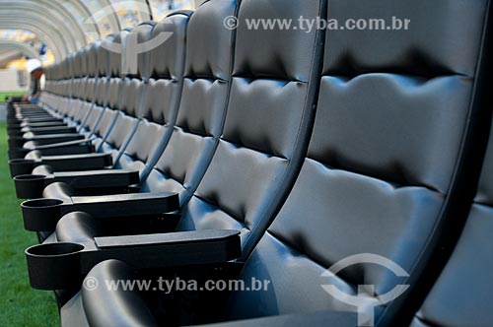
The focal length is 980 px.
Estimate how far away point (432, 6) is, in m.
1.479
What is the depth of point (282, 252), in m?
1.773
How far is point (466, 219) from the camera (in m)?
1.424
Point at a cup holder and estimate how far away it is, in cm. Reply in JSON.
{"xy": [54, 265], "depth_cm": 176.1}
